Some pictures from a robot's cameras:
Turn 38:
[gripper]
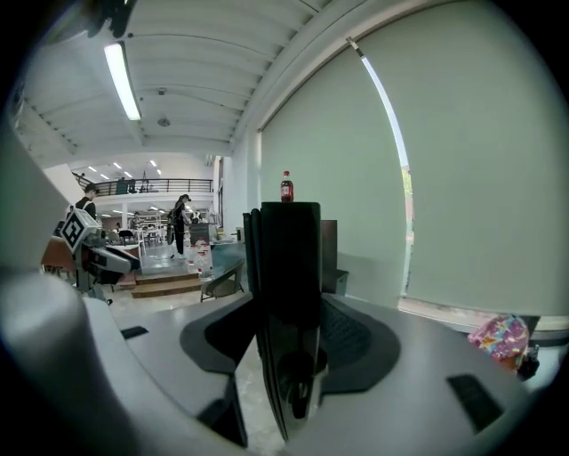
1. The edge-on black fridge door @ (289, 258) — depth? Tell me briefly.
9.4 cm.
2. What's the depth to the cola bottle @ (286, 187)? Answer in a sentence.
The depth is 62.0 cm.
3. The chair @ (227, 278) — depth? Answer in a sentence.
I'd estimate 114.4 cm.
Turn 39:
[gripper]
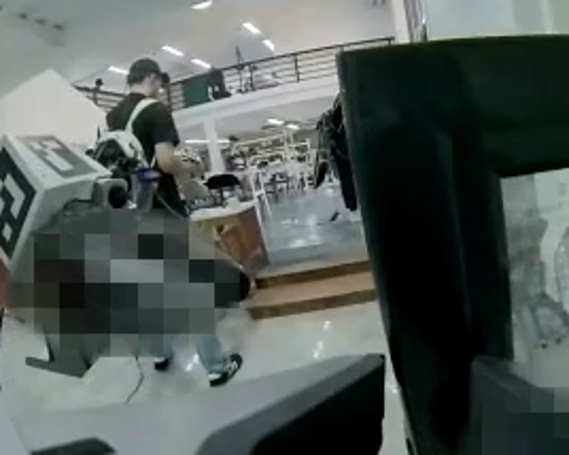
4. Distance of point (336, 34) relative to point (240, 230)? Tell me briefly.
593.9 cm
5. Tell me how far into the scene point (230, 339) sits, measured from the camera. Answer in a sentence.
Point (230, 339) sits about 234.5 cm away.
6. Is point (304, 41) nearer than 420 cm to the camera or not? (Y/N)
N
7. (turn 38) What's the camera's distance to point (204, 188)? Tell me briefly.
647.2 cm or so.
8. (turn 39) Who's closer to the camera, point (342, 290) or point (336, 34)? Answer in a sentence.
Point (342, 290) sits closer.
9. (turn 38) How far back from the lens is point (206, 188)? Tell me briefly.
Maybe 651.6 cm.
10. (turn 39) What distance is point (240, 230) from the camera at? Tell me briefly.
272.5 cm or so.
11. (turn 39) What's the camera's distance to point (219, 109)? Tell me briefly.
Close to 804.2 cm.
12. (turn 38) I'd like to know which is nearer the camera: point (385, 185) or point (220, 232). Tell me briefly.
Closer: point (385, 185)
